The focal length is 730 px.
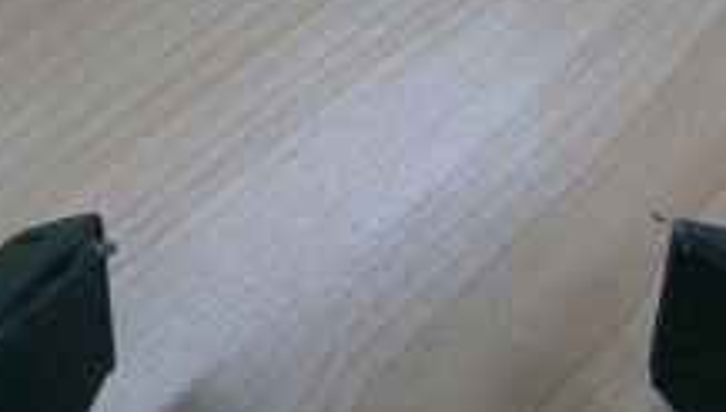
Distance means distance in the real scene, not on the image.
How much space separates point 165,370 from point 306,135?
0.051 metres

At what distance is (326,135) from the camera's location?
0.139 meters

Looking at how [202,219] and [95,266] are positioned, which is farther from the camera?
[202,219]

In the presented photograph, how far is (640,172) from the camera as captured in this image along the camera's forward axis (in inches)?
5.35

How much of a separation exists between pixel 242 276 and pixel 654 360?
0.220 ft

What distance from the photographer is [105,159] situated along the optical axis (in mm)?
136

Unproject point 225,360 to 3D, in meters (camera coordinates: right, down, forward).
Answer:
(-0.022, 0.025, 0.116)

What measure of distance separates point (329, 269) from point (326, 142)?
27 mm

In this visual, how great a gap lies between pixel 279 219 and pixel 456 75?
48mm

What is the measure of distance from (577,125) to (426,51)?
0.110ft

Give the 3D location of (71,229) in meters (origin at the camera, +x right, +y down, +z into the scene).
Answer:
(-0.036, 0.003, 0.088)

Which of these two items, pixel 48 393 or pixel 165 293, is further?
pixel 165 293

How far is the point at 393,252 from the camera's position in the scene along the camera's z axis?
4.97 inches

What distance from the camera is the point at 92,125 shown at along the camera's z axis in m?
0.140

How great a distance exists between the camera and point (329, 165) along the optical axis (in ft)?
0.445

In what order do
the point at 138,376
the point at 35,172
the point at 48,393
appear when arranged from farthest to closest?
1. the point at 35,172
2. the point at 138,376
3. the point at 48,393

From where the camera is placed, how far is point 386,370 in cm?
11.5

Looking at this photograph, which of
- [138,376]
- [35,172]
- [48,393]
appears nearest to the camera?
[48,393]

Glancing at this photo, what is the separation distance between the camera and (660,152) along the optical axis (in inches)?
5.45

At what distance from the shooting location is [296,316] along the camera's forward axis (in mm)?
120

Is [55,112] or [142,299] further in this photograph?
[55,112]

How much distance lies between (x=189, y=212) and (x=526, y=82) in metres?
0.071

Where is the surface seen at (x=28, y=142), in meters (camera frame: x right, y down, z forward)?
(-0.066, -0.012, 0.138)
